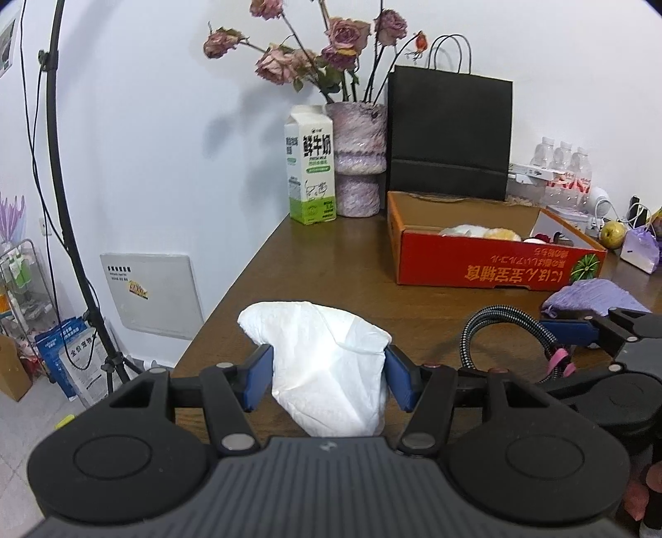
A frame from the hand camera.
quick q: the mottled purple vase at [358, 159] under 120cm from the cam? yes
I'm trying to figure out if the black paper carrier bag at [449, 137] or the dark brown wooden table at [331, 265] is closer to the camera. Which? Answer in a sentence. Of the dark brown wooden table at [331, 265] and the black paper carrier bag at [449, 137], the one nearer the lens is the dark brown wooden table.
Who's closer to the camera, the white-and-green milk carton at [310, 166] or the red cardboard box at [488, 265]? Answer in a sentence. Of the white-and-green milk carton at [310, 166] and the red cardboard box at [488, 265], the shallower in depth is the red cardboard box.
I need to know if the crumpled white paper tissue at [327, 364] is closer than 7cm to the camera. no
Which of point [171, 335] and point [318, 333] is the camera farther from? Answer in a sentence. Of point [171, 335] and point [318, 333], the camera is farther from point [171, 335].
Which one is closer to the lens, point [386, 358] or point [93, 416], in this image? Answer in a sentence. Weighing point [386, 358] against point [93, 416] for camera distance, the nearer is point [93, 416].
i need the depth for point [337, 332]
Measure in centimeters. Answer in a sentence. The distance between the lens and point [337, 332] is 15.5cm.
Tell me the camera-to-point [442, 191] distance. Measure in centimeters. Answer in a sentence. From where the picture was taken, point [442, 191] is about 60.0cm away.
